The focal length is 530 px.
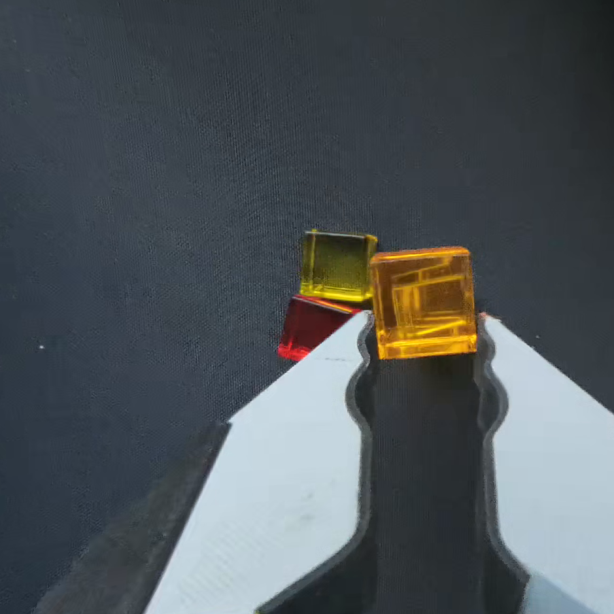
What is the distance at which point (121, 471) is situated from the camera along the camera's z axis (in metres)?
0.255

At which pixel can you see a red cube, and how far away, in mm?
(310, 327), 210 mm

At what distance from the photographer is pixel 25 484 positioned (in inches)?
10.64

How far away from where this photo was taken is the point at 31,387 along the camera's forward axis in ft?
0.876

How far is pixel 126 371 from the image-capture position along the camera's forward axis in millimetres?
253

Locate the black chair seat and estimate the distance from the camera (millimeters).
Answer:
(276, 15), 222 millimeters

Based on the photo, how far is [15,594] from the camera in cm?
27.2

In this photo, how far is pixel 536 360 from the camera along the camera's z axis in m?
0.104

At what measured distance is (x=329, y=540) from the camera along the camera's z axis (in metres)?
0.071

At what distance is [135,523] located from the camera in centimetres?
7.9

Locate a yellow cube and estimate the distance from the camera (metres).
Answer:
[338,265], 0.213 metres
